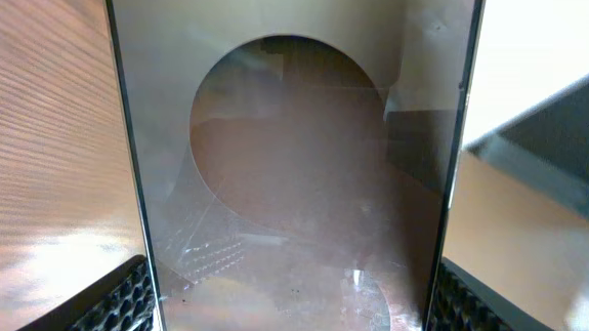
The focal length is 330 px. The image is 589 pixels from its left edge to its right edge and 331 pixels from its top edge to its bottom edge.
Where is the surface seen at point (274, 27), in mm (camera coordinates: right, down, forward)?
(-4, -29, 70)

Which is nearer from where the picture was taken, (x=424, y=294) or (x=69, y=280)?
(x=424, y=294)

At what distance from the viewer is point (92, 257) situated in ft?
1.145

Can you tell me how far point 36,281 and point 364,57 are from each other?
0.353 metres

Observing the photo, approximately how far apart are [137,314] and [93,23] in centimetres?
18.9

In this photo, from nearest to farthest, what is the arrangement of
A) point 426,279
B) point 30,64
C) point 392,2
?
point 392,2 < point 426,279 < point 30,64

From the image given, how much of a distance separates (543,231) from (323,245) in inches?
40.09

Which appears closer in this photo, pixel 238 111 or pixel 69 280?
pixel 238 111

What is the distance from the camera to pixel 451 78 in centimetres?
7.2

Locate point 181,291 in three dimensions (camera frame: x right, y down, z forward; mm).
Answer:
(-33, 36, 96)

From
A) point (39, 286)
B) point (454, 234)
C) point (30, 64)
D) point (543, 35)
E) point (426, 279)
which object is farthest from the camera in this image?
point (454, 234)

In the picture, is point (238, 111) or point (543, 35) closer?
point (238, 111)

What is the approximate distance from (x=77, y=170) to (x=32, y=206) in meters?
0.038

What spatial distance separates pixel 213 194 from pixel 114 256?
1.210 ft

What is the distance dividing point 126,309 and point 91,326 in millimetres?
13

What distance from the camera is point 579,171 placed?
838mm

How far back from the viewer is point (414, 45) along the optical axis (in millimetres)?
70

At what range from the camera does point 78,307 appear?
0.210ft

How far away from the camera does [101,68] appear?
0.223 metres

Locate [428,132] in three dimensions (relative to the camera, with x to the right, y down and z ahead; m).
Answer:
(0.031, -0.008, 0.077)

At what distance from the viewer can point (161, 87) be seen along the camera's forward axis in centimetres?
7.6

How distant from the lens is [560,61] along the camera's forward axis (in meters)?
0.485

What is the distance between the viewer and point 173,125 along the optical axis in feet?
0.260
